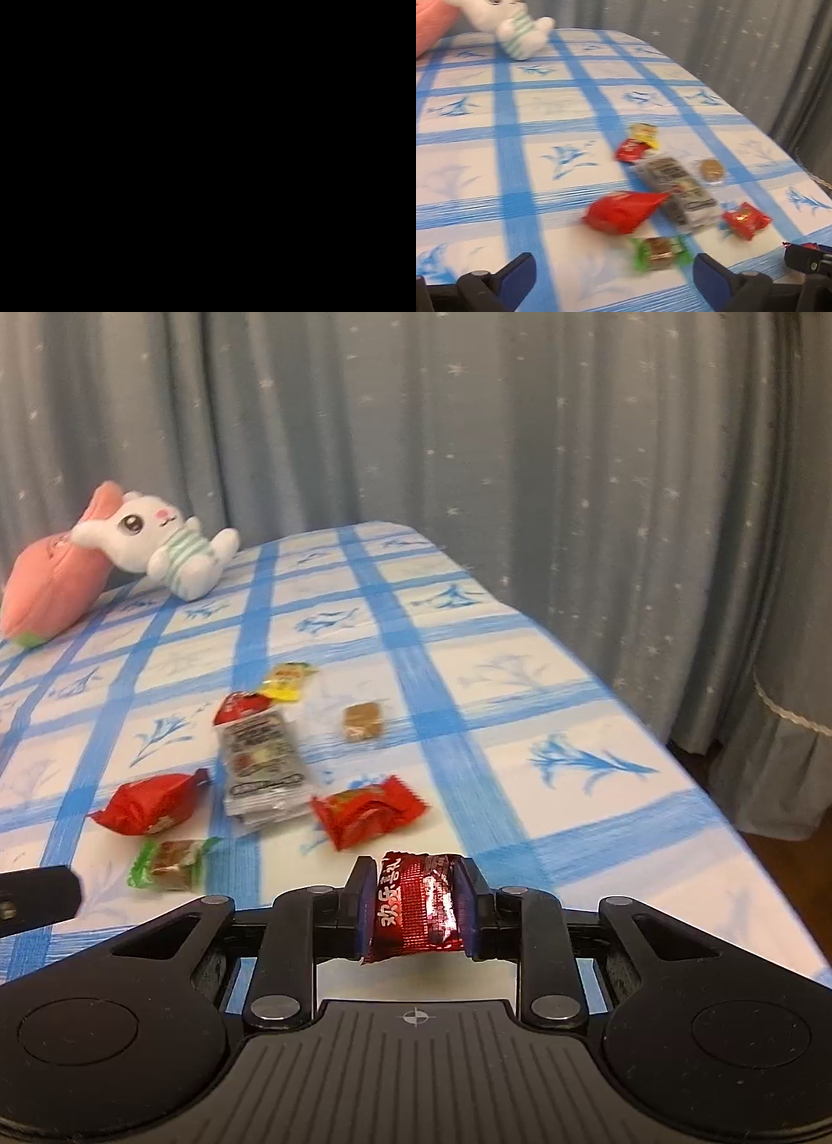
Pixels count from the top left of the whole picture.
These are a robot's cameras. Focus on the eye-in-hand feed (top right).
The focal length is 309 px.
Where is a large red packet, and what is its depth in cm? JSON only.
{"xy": [624, 211], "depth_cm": 21.7}
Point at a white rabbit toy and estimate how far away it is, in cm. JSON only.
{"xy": [500, 13], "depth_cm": 39.5}
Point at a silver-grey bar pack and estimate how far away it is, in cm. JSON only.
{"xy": [677, 188], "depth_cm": 25.3}
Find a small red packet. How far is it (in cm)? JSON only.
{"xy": [746, 220], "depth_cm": 24.0}
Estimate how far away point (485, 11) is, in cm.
37.9
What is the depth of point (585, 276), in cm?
20.1
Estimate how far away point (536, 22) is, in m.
0.474
